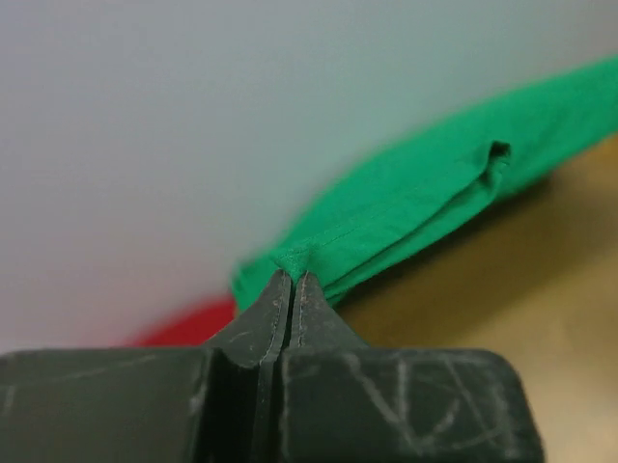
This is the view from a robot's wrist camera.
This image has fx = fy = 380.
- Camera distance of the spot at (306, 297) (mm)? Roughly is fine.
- It's roughly 112 millimetres from the lens.
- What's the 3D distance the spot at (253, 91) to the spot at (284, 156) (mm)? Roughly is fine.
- Straight line: 86 millimetres.
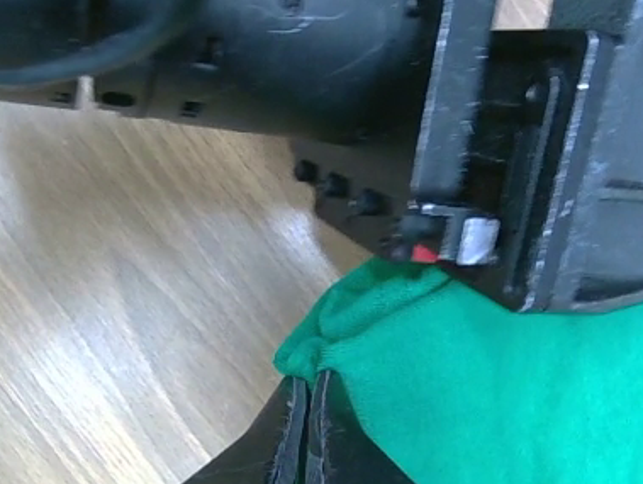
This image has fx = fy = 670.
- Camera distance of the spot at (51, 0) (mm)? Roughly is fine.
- It's roughly 102 millimetres from the lens.
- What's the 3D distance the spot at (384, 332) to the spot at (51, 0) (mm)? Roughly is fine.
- Straight line: 126 millimetres.
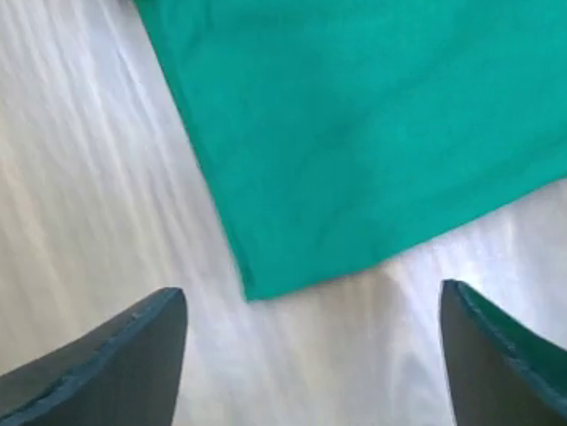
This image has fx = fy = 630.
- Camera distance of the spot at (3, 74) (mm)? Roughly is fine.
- It's roughly 256 millimetres from the lens.
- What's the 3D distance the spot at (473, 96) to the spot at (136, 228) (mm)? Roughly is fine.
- Straight line: 140 millimetres.
